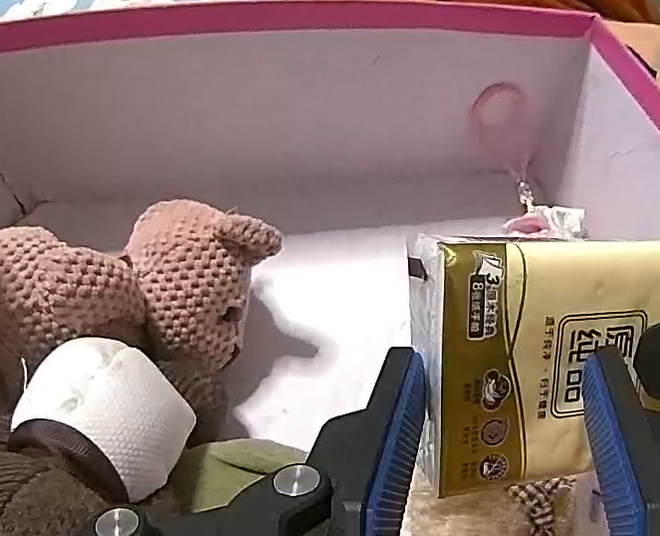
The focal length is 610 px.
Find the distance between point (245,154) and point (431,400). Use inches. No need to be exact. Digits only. 8
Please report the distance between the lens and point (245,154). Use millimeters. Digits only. 286
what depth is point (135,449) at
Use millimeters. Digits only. 142
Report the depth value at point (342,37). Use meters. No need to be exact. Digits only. 0.24
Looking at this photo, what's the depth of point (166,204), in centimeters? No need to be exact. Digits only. 23
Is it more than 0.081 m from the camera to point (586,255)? yes
